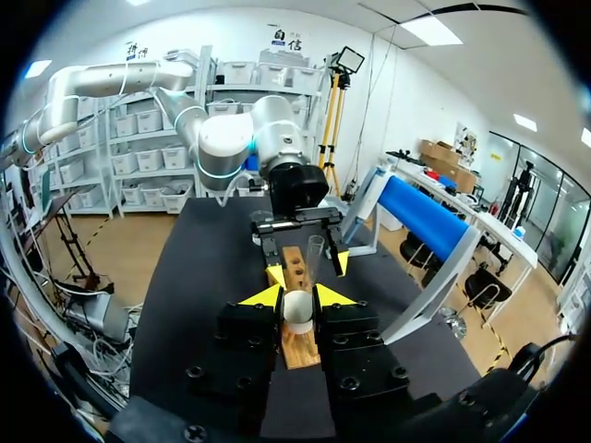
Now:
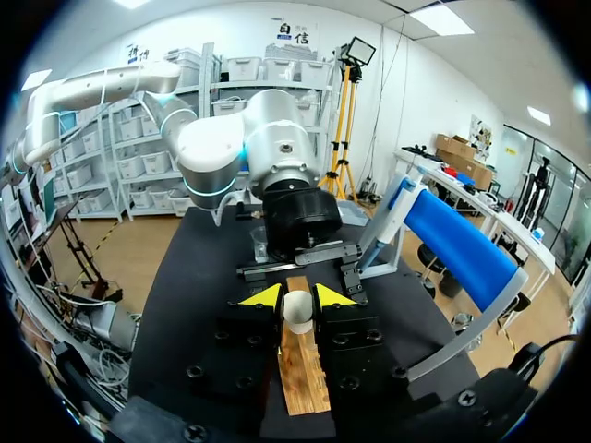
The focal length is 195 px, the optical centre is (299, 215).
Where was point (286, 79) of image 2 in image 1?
[278, 84]
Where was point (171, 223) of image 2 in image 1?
[162, 220]
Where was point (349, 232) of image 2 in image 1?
hidden
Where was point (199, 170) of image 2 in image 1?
[217, 154]
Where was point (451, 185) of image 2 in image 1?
[433, 187]
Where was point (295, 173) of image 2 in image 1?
[294, 159]
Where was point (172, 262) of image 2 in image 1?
[176, 243]
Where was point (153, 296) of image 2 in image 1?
[159, 271]
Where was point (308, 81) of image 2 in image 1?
[299, 87]
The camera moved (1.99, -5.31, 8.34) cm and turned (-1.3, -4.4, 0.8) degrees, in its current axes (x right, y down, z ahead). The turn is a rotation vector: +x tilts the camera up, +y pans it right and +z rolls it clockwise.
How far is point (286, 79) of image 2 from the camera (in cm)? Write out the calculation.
In image 1: (278, 84)
Lens distortion: too large to triangulate
Depth ≈ 143.8 cm
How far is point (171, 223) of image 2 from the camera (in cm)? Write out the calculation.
In image 1: (162, 220)
Lens distortion: too large to triangulate
Depth ≈ 178.0 cm
